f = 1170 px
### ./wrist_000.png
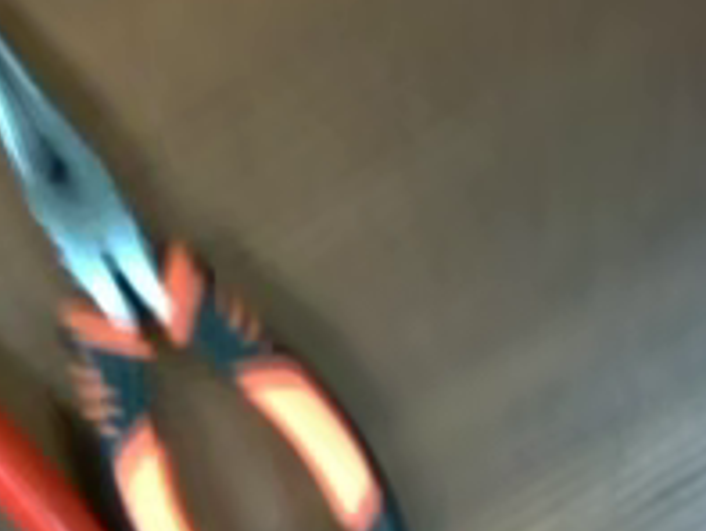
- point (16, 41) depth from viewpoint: 252 millimetres.
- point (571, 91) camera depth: 274 millimetres.
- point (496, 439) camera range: 270 millimetres.
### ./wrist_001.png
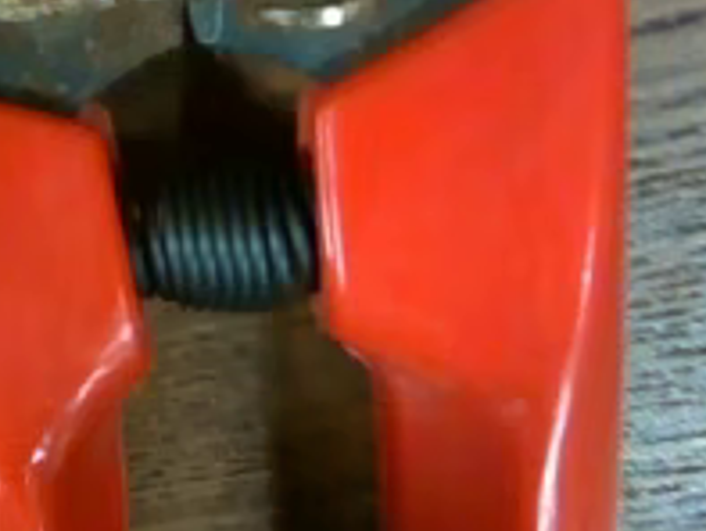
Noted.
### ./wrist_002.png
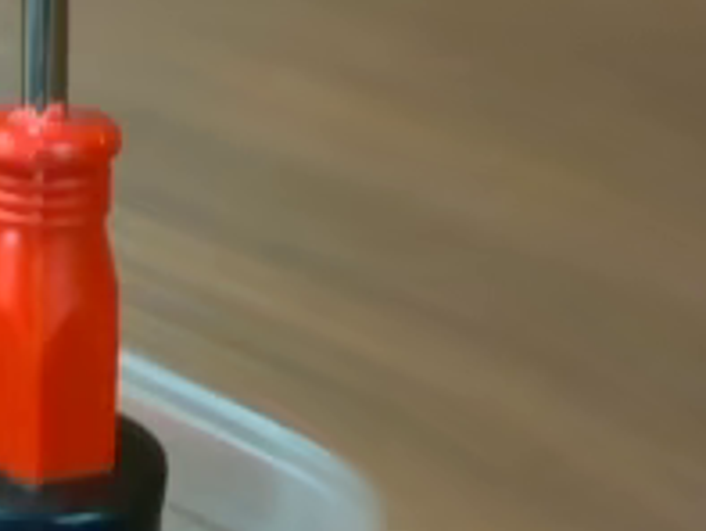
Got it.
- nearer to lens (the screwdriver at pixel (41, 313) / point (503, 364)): The screwdriver at pixel (41, 313).
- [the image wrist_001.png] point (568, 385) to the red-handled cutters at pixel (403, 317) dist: 10 millimetres.
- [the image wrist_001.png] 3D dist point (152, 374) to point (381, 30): 35 millimetres.
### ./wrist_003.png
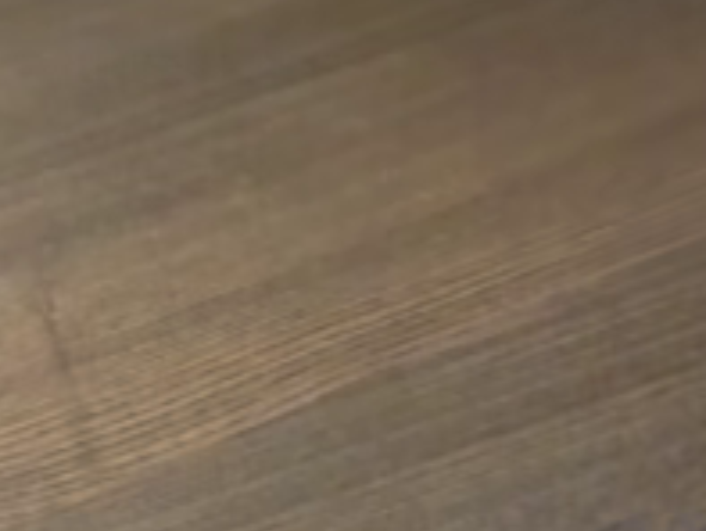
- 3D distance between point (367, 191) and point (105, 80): 129 millimetres.
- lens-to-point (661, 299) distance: 342 millimetres.
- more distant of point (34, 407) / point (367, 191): Point (367, 191).
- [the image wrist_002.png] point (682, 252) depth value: 483 millimetres.
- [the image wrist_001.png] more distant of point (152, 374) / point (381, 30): Point (152, 374).
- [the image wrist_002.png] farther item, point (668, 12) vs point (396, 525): Point (668, 12).
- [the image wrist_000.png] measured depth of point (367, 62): 266 millimetres.
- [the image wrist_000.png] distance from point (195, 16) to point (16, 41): 41 millimetres.
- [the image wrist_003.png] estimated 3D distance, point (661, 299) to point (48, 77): 247 millimetres.
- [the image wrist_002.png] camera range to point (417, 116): 509 millimetres.
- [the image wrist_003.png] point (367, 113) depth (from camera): 418 millimetres.
